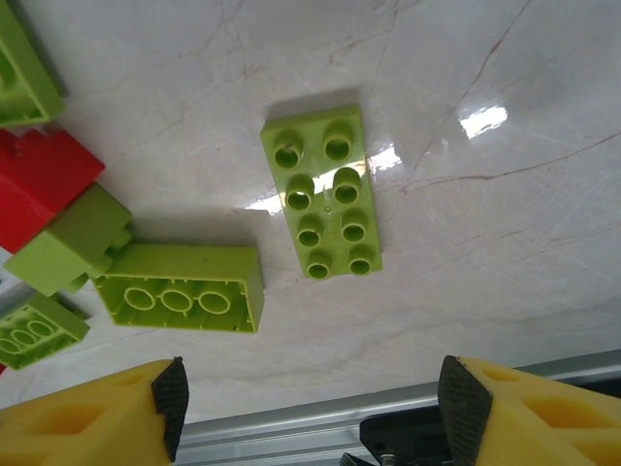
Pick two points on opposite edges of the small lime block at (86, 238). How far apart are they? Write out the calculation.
Actual size ≈ 4.4 cm
Edge pixels: (33, 287), (123, 205)
Apparent size = √((123 − 33)² + (287 − 205)²) = 122 px
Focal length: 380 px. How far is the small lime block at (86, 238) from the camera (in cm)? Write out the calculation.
Depth = focal length × actual size / apparent size = 380 × 4.4 / 122 = 13.7 cm
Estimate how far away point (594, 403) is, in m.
0.07
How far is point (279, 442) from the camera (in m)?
0.27
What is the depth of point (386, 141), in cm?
12.7
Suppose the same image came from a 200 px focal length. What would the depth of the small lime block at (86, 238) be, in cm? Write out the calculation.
Depth = focal length × actual size / apparent size = 200 × 4.4 / 122 = 7.2 cm
